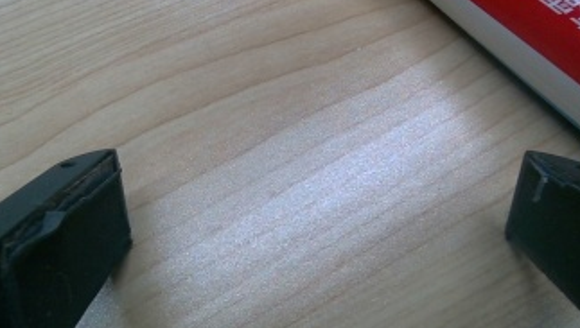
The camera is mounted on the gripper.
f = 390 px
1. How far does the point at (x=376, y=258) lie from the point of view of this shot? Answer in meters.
approx. 0.096 m
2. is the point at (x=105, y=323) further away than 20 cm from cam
no
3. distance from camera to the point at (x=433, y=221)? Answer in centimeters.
approx. 10.0 cm
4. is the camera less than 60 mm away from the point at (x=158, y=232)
no
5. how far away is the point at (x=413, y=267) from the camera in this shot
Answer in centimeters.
approx. 9.6 cm
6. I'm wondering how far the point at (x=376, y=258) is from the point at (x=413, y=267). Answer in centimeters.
approx. 0.9 cm
